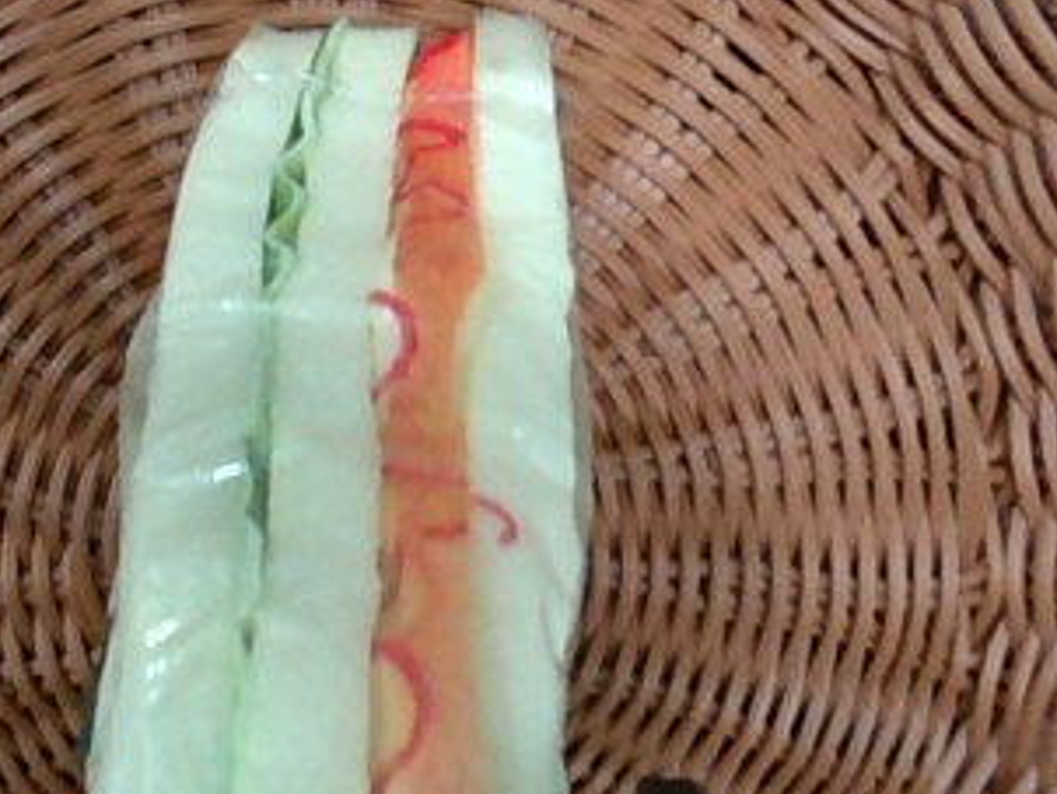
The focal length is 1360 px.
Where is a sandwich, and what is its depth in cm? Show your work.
Pixel: (344, 652)
Edge pixels: (113, 612), (579, 612)
Apparent size = 579 - 113 = 466 px
Actual size ≈ 4.8 cm
Distance from the camera = focal length × actual size / apparent size = 1360 × 4.8 / 466 = 14.0 cm
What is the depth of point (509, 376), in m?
0.16
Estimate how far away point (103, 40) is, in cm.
20.9
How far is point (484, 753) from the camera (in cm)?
12.9
